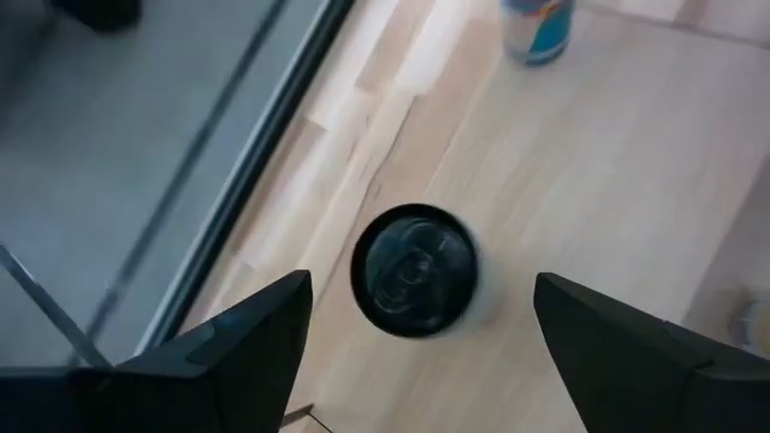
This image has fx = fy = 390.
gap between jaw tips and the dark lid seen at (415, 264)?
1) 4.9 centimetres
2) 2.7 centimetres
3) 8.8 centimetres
1) 4.9 centimetres

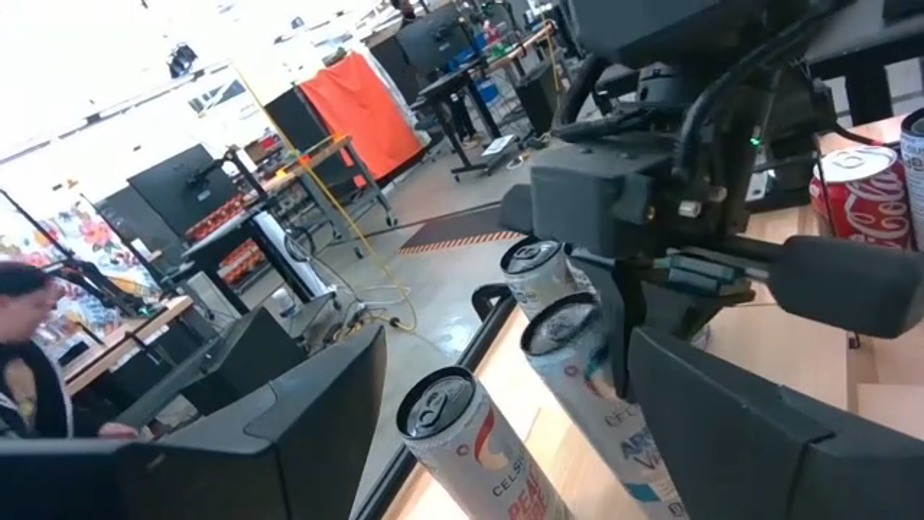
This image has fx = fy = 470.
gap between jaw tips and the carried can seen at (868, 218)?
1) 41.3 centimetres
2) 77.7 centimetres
1) 41.3 centimetres

